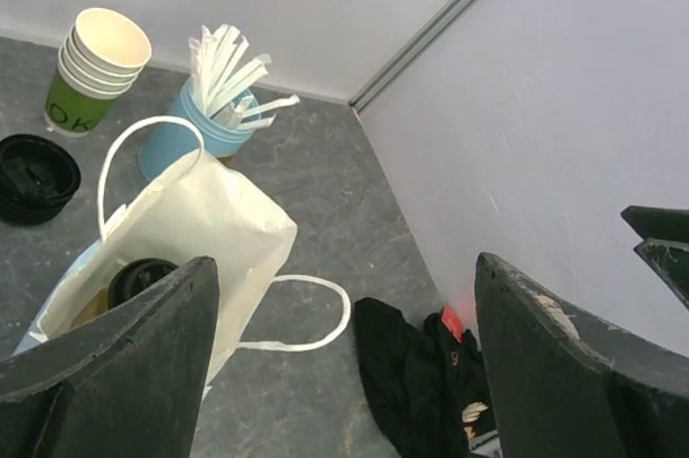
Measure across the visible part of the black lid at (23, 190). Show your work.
Actual size ≈ 9.9 cm
Edges: (7, 221), (50, 141)
Size in pixels = √((50 − 7)² + (221 − 141)²) = 91 px
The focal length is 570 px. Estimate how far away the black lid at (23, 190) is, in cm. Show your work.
Depth = focal length × actual size / size in pixels = 570 × 9.9 / 91 = 62.0 cm
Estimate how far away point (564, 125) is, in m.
0.95
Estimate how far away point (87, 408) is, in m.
0.07
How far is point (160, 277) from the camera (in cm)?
55.4
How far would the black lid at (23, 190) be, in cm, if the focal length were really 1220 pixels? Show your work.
Depth = focal length × actual size / size in pixels = 1220 × 9.9 / 91 = 132.7 cm
